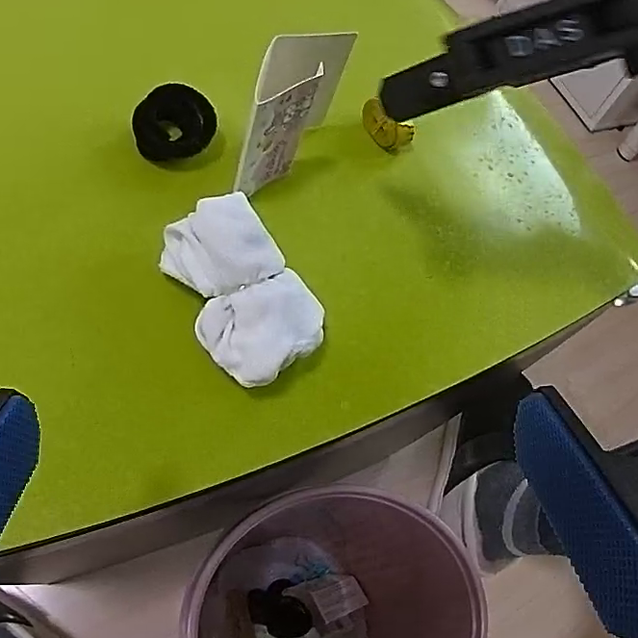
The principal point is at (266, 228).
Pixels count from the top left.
<question>camera frame is x right, y down, z forward. where is the white sock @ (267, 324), in centimeters?</question>
<answer>(-0.3, 3.0, 20.3)</answer>
